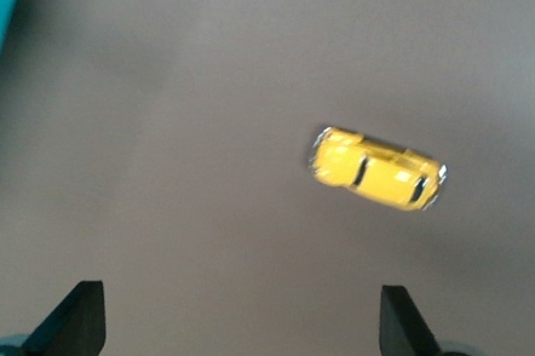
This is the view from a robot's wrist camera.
The lateral correction needed for the yellow beetle car is to the right.
